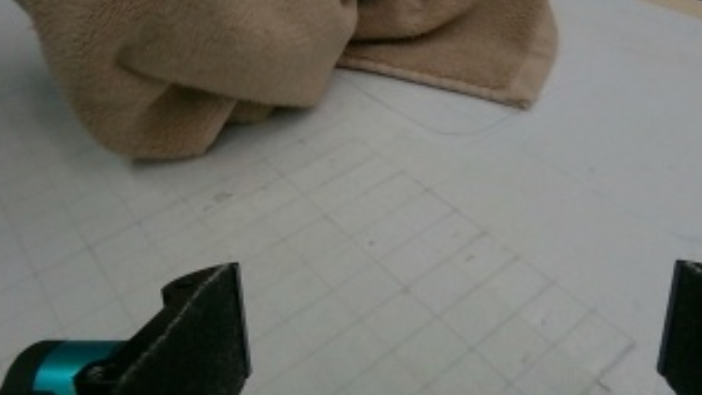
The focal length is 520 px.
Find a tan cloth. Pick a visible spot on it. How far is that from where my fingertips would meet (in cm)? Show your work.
Where the fingertips would meet: pixel (439, 299), depth ~ 11.2 cm
Tan cloth: pixel (176, 60), depth ~ 23.7 cm
Ahead = object depth - fingertip depth = 23.7 - 11.2 = 12.5 cm
Right of the fingertips ~ -11.2 cm
Down from the fingertips ~ -10.3 cm
Distance = sqrt(ahead**2 + right**2 + down**2) = sqrt(12.5**2 + (-11.2)**2 + (-10.3)**2) = 19.7 cm
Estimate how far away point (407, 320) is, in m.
0.20
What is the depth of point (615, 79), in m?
0.31
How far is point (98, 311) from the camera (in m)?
0.21
